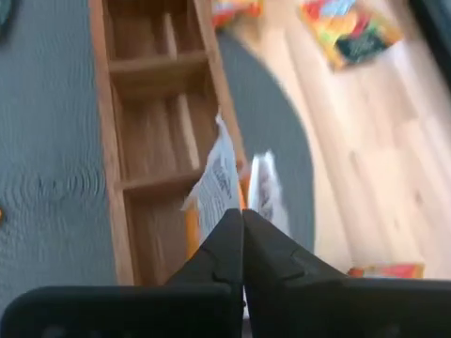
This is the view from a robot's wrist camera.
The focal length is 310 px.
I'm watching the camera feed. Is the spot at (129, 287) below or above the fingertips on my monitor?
below
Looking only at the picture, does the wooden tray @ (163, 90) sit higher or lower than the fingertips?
higher
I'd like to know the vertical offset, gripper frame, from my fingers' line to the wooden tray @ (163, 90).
up by 0.033 meters
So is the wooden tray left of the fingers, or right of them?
left
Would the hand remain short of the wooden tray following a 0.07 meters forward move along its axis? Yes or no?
yes
